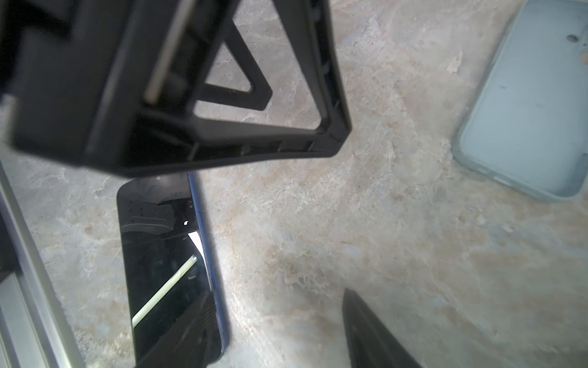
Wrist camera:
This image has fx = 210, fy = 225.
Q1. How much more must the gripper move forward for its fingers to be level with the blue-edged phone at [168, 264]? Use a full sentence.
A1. The remaining forward travel before the fingers are even with the blue-edged phone at [168, 264] is 6.3 cm.

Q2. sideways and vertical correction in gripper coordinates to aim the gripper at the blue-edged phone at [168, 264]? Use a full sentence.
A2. The alignment correction needed for the blue-edged phone at [168, 264] in the tool frame is 8.8 cm to the left and 4.3 cm down.

